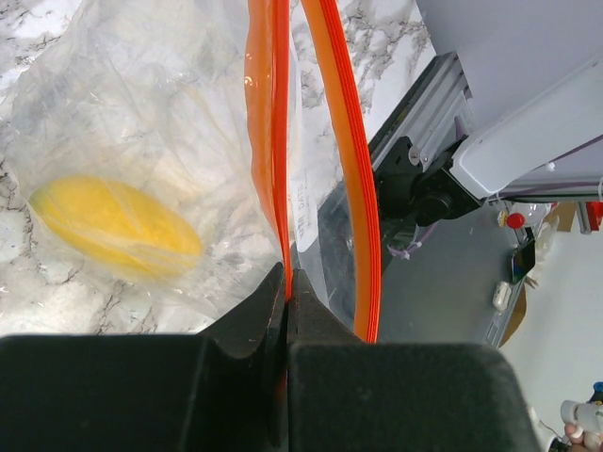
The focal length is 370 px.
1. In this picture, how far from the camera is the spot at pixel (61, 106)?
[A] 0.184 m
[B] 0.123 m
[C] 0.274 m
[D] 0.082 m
C
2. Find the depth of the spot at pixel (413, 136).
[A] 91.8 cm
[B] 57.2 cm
B
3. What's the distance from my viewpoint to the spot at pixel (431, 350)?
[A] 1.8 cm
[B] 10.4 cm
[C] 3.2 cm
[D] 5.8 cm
C
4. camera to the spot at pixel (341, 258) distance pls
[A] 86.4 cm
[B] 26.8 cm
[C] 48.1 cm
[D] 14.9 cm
C
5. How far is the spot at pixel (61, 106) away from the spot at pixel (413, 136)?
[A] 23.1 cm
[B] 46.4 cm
B
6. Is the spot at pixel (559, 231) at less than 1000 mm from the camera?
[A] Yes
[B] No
B
